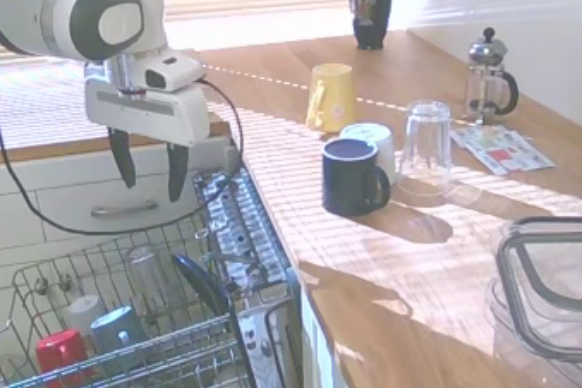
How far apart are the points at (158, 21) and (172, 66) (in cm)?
6.1
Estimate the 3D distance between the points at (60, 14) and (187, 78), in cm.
17.9
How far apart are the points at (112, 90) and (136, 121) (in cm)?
5.5
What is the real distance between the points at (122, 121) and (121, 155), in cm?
6.4
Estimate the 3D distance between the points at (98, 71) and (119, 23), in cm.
17.9
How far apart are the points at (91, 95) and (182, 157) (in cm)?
15.9
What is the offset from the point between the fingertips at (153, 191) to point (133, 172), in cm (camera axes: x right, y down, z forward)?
-3.3, -2.7, 1.6
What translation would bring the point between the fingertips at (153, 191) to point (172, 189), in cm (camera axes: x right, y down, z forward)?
3.3, -0.5, -4.1
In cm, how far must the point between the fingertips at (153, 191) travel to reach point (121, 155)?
7.0
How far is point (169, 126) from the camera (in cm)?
88.9
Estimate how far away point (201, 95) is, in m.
0.883
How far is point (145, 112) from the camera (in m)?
0.906
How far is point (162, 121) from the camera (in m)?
0.893
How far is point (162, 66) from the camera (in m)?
0.861
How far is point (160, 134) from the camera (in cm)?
90.5
